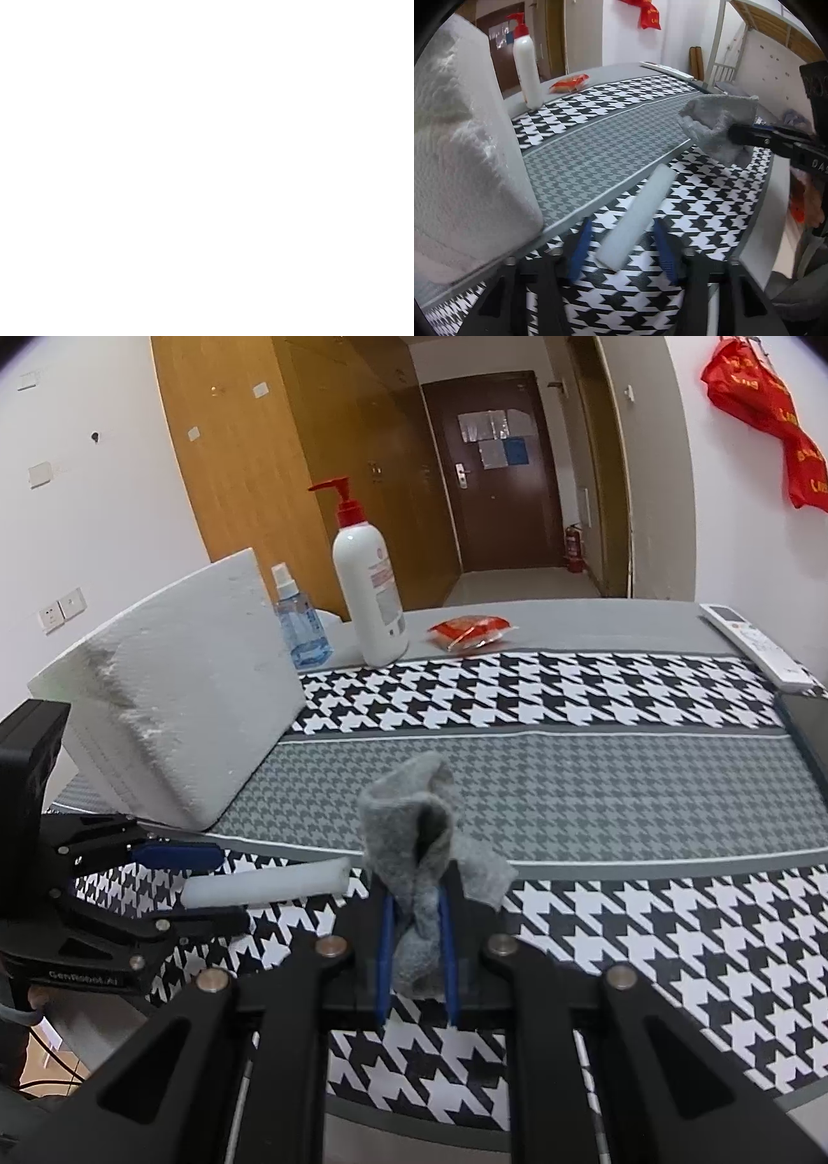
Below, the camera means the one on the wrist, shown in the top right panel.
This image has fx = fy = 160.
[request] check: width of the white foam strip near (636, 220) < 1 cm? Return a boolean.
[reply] False
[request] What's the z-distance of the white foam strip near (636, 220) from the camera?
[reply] Approximately 12.8 cm.
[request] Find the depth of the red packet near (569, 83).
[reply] Approximately 27.3 cm.
